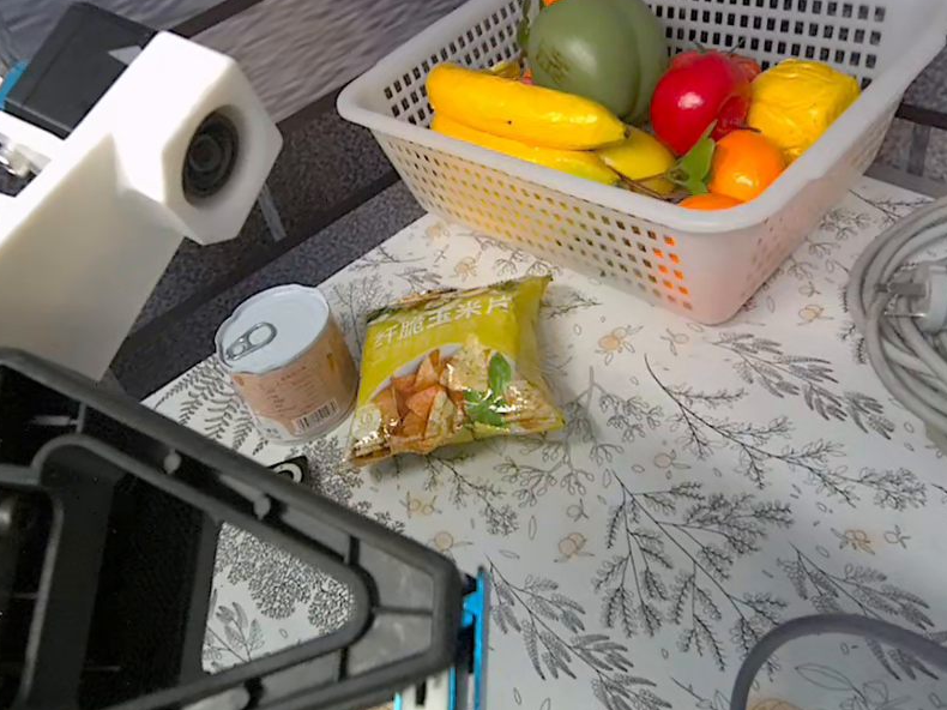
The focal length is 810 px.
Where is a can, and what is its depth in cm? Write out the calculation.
Location: (281, 349)
Opposite edges: (249, 297), (331, 426)
Apparent size = √((331 - 249)² + (426 - 297)²) = 153 px
Physical size ≈ 9.4 cm
Distance from the camera = focal length · physical size / apparent size = 810 · 9.4 / 153 = 49.8 cm
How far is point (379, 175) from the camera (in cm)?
69.7
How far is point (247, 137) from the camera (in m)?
0.18
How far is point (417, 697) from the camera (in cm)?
12.4
